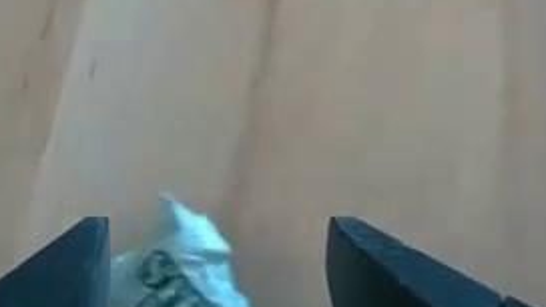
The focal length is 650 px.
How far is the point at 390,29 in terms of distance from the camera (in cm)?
13.7

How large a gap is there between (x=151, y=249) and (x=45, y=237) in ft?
0.08

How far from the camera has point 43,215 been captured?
12.7cm

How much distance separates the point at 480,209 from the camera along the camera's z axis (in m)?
0.12

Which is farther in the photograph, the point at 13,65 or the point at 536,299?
the point at 13,65

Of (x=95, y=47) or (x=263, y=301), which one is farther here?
(x=95, y=47)

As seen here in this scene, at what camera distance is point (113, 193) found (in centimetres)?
12.8

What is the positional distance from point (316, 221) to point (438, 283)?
3.8 centimetres

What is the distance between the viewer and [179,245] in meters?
0.12

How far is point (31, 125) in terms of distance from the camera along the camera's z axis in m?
0.14

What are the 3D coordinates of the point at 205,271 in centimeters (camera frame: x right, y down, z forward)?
(-1.2, 2.1, 11.5)

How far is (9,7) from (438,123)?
0.331ft

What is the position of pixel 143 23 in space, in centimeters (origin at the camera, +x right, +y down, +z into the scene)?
(-2.9, -2.9, 14.4)

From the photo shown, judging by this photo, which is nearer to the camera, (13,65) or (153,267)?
(153,267)

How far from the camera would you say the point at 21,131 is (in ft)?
0.45

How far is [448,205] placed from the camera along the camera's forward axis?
0.398 feet

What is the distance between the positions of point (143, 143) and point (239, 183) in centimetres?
2.2

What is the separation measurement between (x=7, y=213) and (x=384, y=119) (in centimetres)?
7.7

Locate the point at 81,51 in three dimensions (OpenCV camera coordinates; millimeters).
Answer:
(-43, -23, 143)

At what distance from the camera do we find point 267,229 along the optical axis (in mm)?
122

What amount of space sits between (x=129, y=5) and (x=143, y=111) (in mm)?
28
